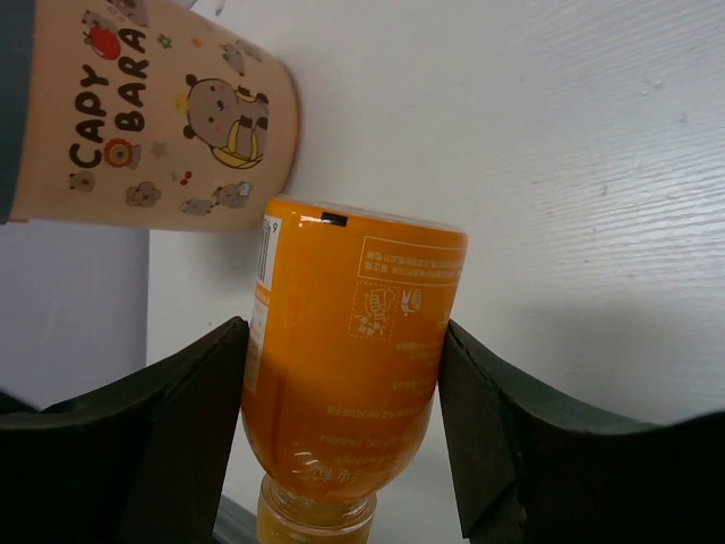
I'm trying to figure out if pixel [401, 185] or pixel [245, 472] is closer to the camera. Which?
Between pixel [401, 185] and pixel [245, 472], the one more in the foreground is pixel [401, 185].

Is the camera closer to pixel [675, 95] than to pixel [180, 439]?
Nope

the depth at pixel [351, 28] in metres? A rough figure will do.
The range from the camera to pixel [351, 28] is 0.40 m.

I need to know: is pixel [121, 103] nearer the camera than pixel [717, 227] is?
Nope

